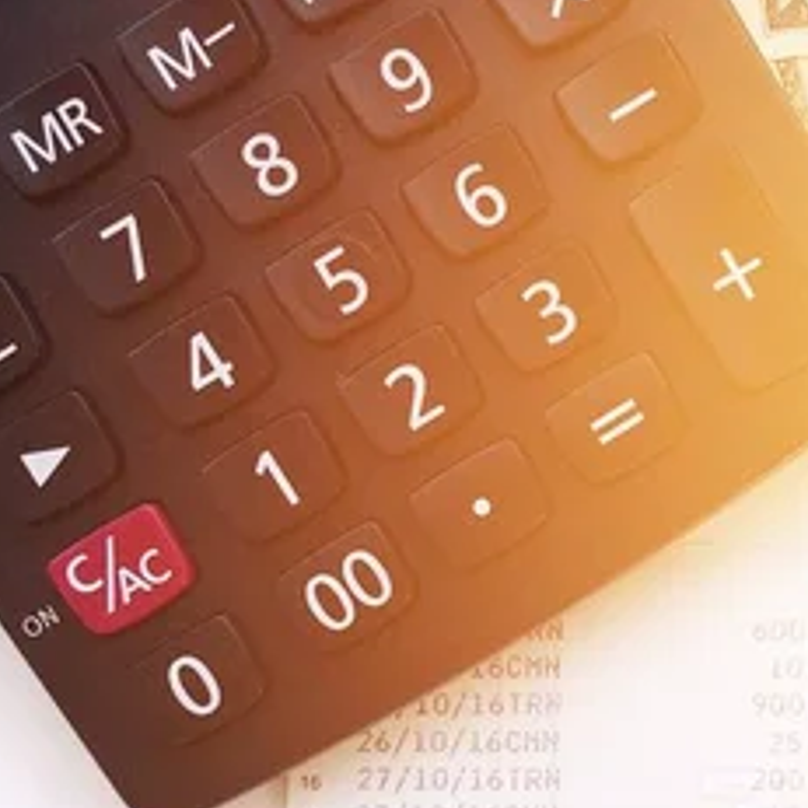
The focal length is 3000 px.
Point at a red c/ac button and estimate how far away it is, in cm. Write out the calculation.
Pixel: (124, 571)
Endpoints: (64, 599), (180, 543)
Apparent size = sqrt((180 - 64)^2 + (599 - 543)^2) = 129 px
True size ≈ 1.3 cm
Distance from the camera = focal length * true size / apparent size = 3000 * 1.3 / 129 = 30.2 cm
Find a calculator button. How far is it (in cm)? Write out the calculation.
Pixel: (732, 271)
Endpoints: (673, 176), (792, 369)
Apparent size = sqrt((792 - 673)^2 + (369 - 176)^2) = 227 px
True size ≈ 2.3 cm
Distance from the camera = focal length * true size / apparent size = 3000 * 2.3 / 227 = 30.4 cm
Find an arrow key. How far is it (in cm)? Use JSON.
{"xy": [50, 459], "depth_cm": 31.4}
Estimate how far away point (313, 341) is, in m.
0.31
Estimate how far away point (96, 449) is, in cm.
31.4
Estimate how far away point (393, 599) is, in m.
0.32
